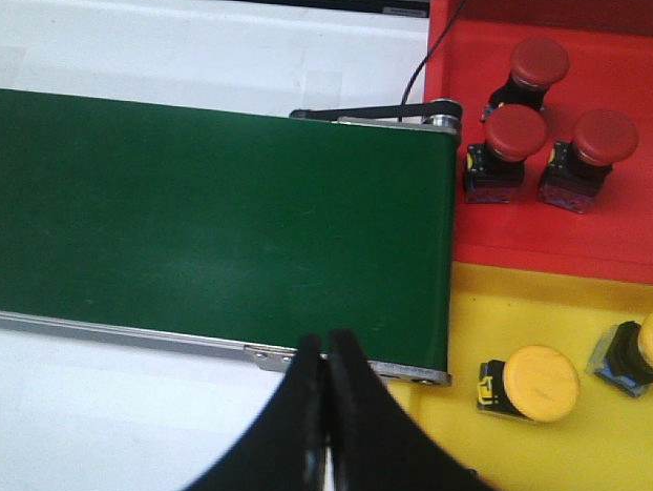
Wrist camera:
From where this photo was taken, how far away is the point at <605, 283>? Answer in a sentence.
Measured from the camera, the point at <605, 283> is 0.334 m away.

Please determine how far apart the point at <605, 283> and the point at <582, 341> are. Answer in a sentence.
The real-world distance between the point at <605, 283> and the point at <582, 341> is approximately 0.042 m.

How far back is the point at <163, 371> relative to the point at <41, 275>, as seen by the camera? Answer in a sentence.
The point at <163, 371> sits deeper in the scene than the point at <41, 275>, by 0.050 m.

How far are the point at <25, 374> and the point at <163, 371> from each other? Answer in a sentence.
The 3D distance between the point at <25, 374> and the point at <163, 371> comes to 0.092 m.

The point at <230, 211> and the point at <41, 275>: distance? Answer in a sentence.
The point at <230, 211> and the point at <41, 275> sit about 0.113 m from each other.

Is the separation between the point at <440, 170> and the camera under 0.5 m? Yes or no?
Yes.

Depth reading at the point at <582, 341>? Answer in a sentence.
The range from the camera to the point at <582, 341> is 0.348 m.

